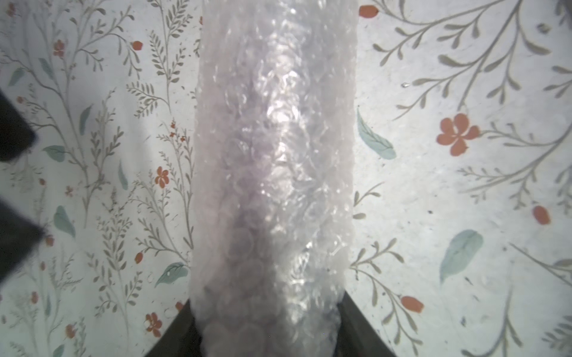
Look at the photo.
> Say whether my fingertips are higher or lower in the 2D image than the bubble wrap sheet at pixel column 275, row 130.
In the 2D image, the fingertips appear lower than the bubble wrap sheet at pixel column 275, row 130.
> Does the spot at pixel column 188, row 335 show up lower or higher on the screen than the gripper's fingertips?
The spot at pixel column 188, row 335 is lower in the frame.
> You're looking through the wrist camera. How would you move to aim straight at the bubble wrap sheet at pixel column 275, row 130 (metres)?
That's 0.001 m to the right and 0.072 m up.
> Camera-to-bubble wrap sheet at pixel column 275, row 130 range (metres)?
Depth: 0.063 m.
